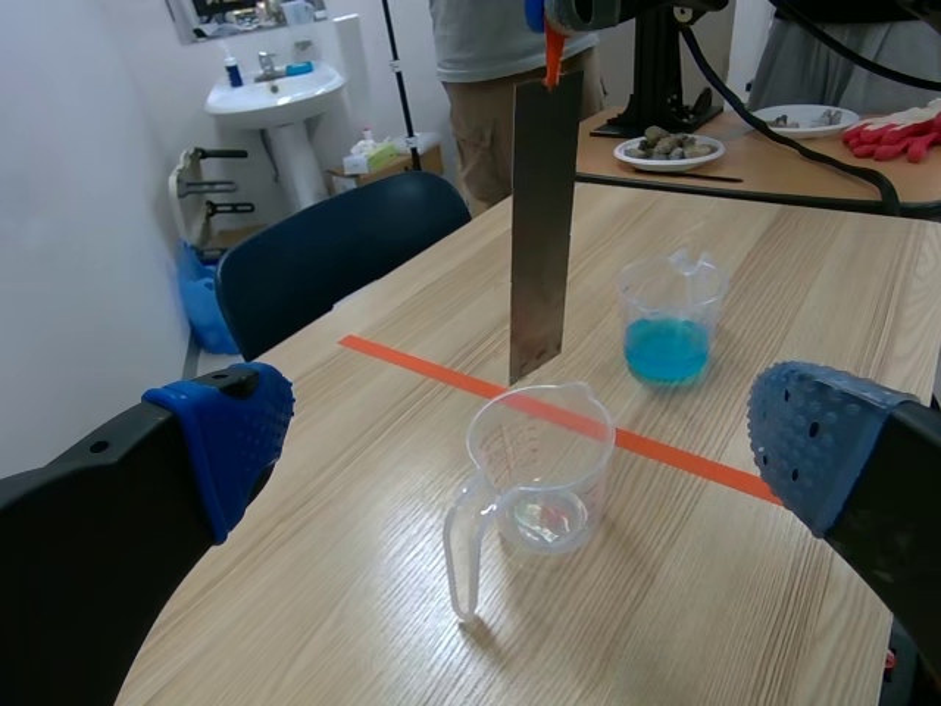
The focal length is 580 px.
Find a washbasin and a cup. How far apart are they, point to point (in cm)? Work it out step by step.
Washbasin: at (291, 99), depth: about 234.5 cm
Cup: at (671, 294), depth: about 55.0 cm
Gap across the image: about 138.2 cm
Depth gap = 234.5 - 55.0 = 179.5 cm
Straight-line distance = sqrt(gap across the image^2 + depth gap^2) = sqrt(138.2^2 + 179.5^2) = 226.5 cm
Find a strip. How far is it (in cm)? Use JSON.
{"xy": [707, 469], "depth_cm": 43.4}
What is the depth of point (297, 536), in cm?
43.2
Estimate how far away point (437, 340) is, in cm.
63.0
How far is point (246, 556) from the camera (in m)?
0.423
